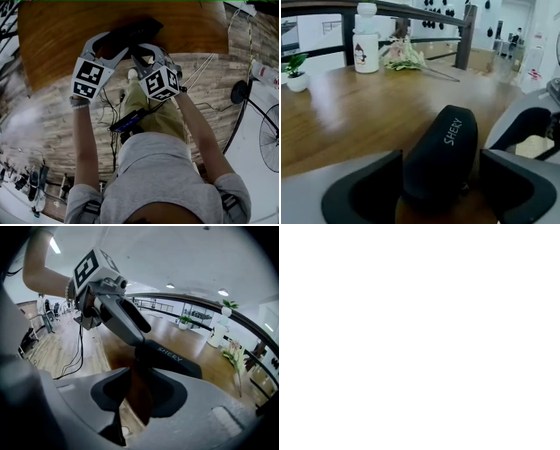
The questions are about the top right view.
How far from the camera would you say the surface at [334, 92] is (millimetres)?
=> 320
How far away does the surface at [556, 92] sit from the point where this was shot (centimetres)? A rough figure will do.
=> 10
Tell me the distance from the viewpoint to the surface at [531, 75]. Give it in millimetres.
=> 1495
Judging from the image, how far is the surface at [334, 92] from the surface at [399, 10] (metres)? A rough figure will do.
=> 0.61
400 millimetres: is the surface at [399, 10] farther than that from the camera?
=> yes
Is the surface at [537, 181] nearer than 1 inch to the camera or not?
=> no
